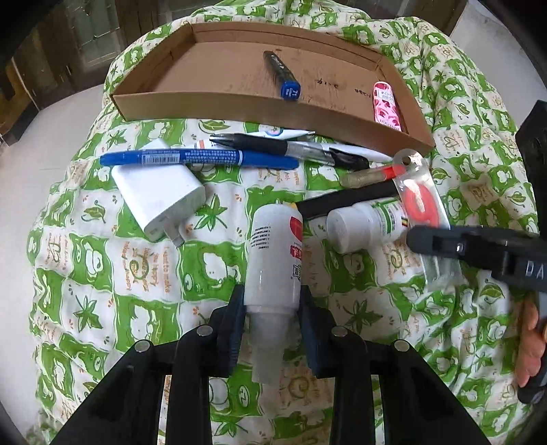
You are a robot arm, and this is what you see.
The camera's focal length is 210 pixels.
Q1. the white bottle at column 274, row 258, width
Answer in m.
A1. 0.027 meters.

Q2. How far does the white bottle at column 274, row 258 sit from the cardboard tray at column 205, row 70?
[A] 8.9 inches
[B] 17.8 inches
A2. [A] 8.9 inches

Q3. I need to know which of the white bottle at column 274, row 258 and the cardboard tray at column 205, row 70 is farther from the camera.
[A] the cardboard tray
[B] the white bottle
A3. [A] the cardboard tray

